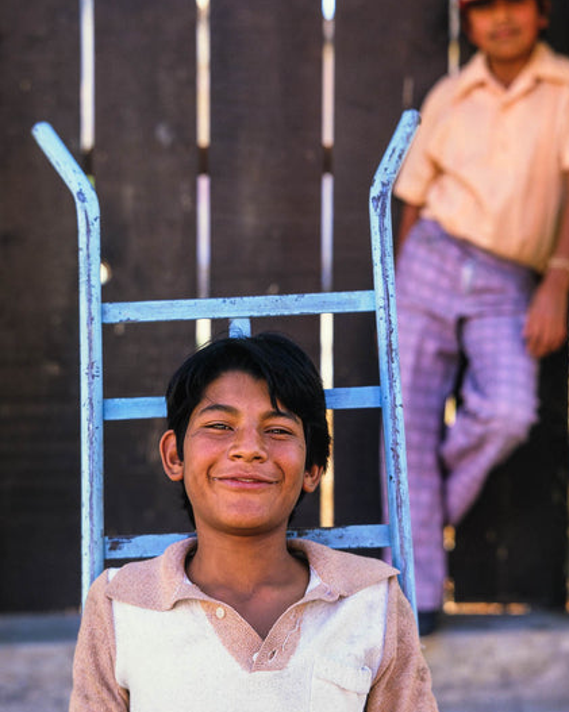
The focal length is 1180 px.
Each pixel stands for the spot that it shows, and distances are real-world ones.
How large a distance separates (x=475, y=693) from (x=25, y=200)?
6.13 ft

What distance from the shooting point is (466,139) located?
3.13 m

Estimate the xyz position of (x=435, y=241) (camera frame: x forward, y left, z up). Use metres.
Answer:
(3.20, -0.41, 0.31)

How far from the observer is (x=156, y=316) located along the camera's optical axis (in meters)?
2.00

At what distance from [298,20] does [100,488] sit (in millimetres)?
1844

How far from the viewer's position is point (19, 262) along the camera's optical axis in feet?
11.2

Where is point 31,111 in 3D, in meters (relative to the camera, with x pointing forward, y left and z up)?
(3.39, 0.73, 0.71)

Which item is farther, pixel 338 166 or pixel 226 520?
pixel 338 166

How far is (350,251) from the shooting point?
3.40m

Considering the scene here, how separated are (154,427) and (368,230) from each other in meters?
0.84

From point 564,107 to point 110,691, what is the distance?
79.2 inches

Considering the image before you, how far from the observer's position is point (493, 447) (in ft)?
10.2

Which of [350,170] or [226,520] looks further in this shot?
[350,170]

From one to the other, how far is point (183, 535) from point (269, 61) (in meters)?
1.75

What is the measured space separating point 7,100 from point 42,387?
0.83m

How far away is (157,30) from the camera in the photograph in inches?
133

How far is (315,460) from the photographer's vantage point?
1950 millimetres

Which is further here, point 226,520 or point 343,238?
point 343,238

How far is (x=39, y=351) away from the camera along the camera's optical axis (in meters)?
3.43

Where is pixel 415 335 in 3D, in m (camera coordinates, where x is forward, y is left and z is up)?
(3.22, -0.36, 0.06)

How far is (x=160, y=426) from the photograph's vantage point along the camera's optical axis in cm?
345
